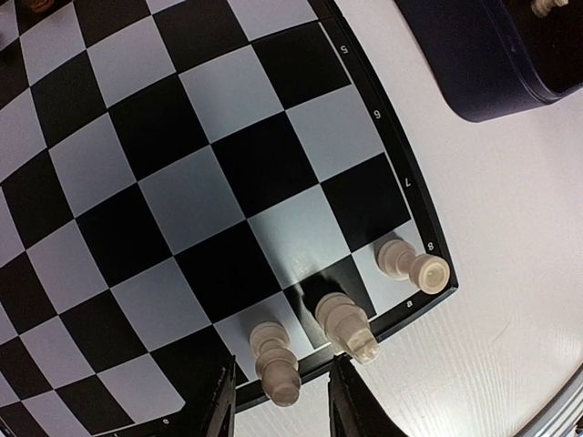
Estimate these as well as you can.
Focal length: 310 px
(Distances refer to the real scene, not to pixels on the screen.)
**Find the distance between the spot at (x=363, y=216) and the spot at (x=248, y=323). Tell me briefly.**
2.5 in

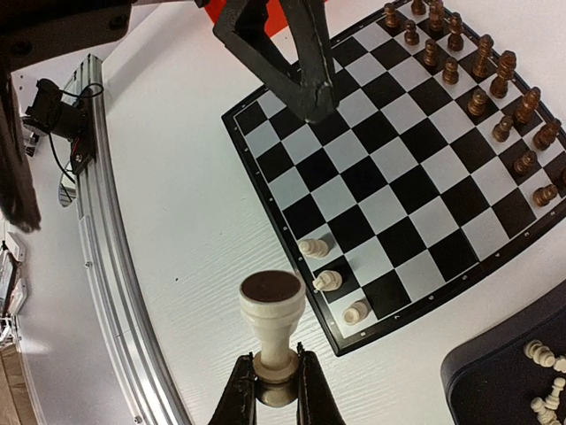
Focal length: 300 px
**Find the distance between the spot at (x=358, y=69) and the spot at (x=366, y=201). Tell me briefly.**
5.3 in

